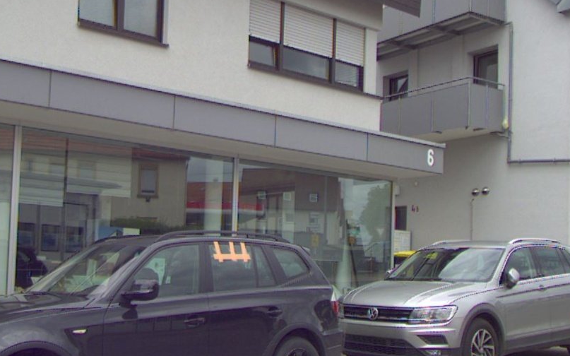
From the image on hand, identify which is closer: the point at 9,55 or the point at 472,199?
the point at 9,55

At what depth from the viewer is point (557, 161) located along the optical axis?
18.9 meters

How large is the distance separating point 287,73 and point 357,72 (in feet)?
7.72

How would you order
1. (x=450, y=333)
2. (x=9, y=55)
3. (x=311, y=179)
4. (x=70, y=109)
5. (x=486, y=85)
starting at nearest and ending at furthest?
1. (x=450, y=333)
2. (x=70, y=109)
3. (x=9, y=55)
4. (x=311, y=179)
5. (x=486, y=85)

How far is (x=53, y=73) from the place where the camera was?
8882 millimetres

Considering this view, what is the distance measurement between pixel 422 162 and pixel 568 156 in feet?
20.5

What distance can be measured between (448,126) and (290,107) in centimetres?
779

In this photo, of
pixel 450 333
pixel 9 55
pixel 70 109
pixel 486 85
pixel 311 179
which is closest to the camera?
pixel 450 333

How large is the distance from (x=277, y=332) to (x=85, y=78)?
4522 mm

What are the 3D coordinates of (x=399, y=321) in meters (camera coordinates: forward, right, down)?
(8.26, 1.26, 1.58)

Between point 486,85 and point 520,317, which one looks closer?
point 520,317

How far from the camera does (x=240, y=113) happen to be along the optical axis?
11089mm

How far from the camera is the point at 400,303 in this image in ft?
27.9

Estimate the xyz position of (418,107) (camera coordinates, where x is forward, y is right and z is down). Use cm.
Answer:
(2051, 353, -185)

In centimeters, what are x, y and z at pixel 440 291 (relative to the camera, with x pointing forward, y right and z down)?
(847, 174, 126)

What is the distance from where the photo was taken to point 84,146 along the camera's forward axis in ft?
35.3

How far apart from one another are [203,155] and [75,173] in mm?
2714

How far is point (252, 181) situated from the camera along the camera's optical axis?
1747cm

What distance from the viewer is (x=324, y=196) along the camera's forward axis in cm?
1426

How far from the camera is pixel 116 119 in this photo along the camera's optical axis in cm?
970

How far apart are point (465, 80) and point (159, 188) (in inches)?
338

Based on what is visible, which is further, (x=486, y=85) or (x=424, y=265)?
(x=486, y=85)

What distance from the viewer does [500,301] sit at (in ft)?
29.7
